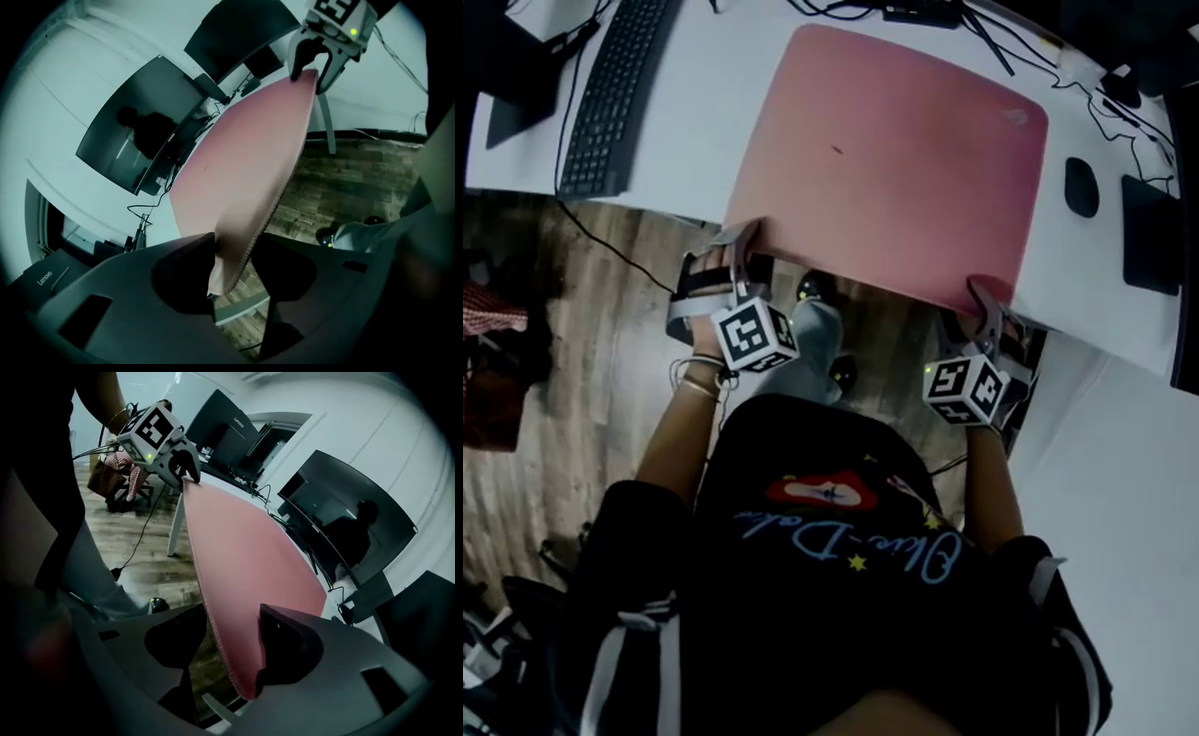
<question>How far off is the dark monitor seen at 134,142 from whoever took this picture? (Unit: inches)</question>
<answer>Roughly 14.7 inches from the viewpoint.</answer>
<question>How far off is the point at 171,102 from whoever took this picture? (Unit: inches)</question>
<answer>Roughly 16.2 inches from the viewpoint.</answer>
<question>How far off is the point at 165,187 from whoever took this picture? (Unit: inches)</question>
<answer>Roughly 19.3 inches from the viewpoint.</answer>
<question>How far off is the point at 295,195 from whoever took this picture? (Unit: inches)</question>
<answer>Roughly 31.7 inches from the viewpoint.</answer>
<question>How far off is the point at 219,105 from whoever took this picture? (Unit: inches)</question>
<answer>Roughly 20.7 inches from the viewpoint.</answer>
<question>How far off is the point at 180,181 from whoever took this picture? (Unit: inches)</question>
<answer>Roughly 13.0 inches from the viewpoint.</answer>
<question>At what distance from the camera does the point at 276,118 appear? (Unit: inches)</question>
<answer>About 5.3 inches from the camera.</answer>
<question>Work out how far the dark monitor seen at 134,142 is from the point at 253,276. (Unit: inches)</question>
<answer>That's roughly 44.0 inches.</answer>
